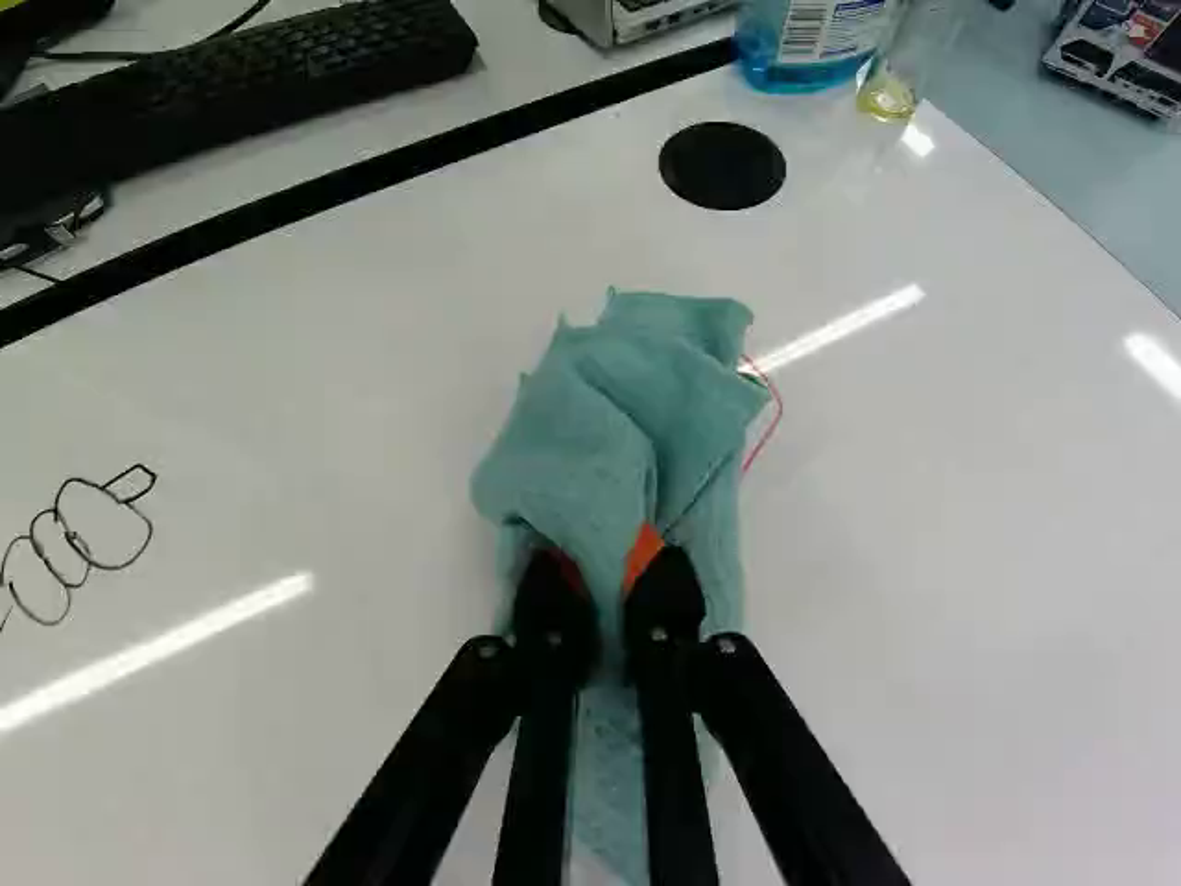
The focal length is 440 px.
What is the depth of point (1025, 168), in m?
1.421
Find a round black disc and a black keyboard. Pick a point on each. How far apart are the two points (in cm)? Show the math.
Round black disc: pixel (715, 165), depth ≈ 31.7 cm
Black keyboard: pixel (120, 119), depth ≈ 29.3 cm
Offset in the image plane ≈ 42.2 cm
Depth offset = 31.7 - 29.3 = 2.4 cm
Total distance = sqrt(offset in the image plane^2 + depth offset^2) = sqrt(42.2^2 + 2.4^2) = 42.3 cm
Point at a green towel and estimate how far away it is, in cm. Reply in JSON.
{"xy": [624, 429], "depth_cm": 15.0}
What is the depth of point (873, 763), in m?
0.188
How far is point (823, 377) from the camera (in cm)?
25.8
